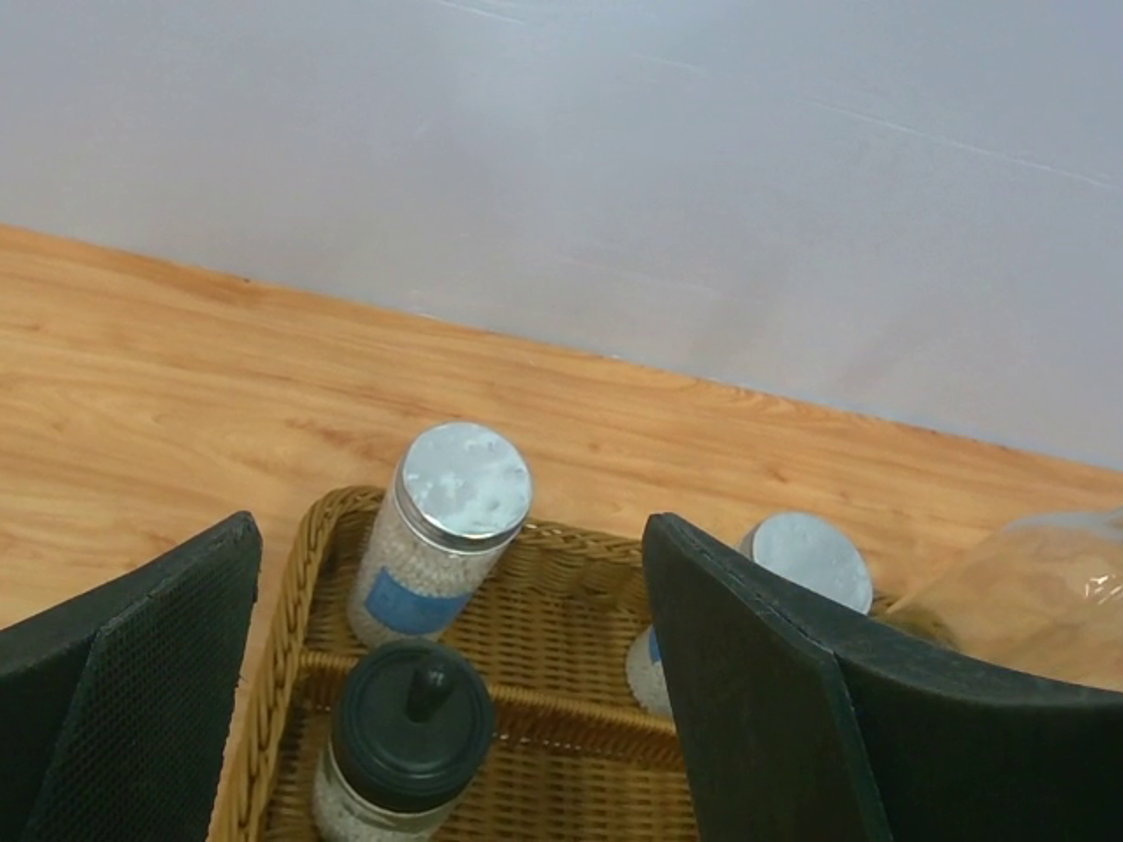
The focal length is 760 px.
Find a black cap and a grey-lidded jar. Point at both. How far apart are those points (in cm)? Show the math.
Black cap: pixel (411, 718), depth ≈ 28.7 cm
Grey-lidded jar: pixel (453, 513), depth ≈ 30.4 cm
Difference in the image plane ≈ 7.8 cm
Depth difference = 30.4 − 28.7 = 1.7 cm
Total distance = √(difference in the image plane² + depth difference²) = √(7.8² + 1.7²) = 8.0 cm
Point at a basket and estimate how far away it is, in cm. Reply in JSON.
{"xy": [583, 779], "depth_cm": 40.1}
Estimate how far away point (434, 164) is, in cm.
50.4
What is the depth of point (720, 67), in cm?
44.3
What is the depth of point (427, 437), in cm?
32.1
